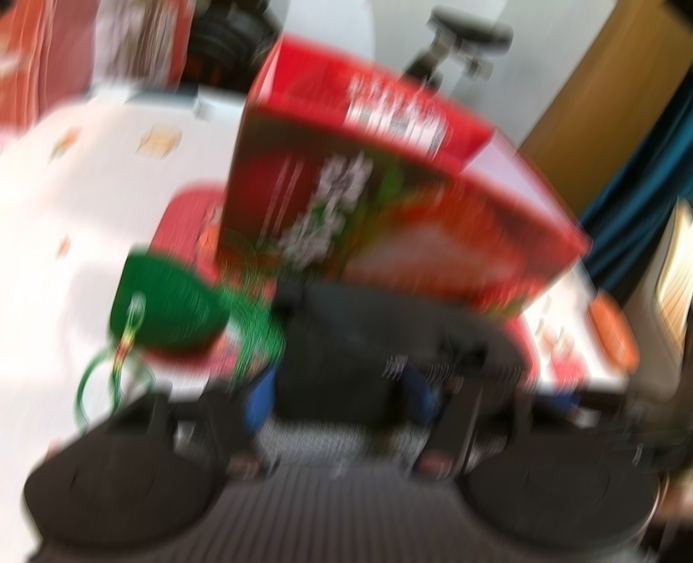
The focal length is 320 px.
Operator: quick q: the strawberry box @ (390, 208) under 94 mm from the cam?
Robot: no
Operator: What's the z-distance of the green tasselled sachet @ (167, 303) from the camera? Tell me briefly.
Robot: Roughly 139 mm from the viewpoint.
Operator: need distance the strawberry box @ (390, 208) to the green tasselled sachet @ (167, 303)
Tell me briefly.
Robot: Approximately 137 mm.
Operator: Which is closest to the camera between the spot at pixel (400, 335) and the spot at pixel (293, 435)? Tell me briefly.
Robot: The closer one is the spot at pixel (293, 435).
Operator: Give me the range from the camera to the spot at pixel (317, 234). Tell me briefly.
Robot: 204 mm from the camera.
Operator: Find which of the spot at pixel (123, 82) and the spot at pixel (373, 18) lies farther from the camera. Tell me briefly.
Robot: It would be the spot at pixel (373, 18).
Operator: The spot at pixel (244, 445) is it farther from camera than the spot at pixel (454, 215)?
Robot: no
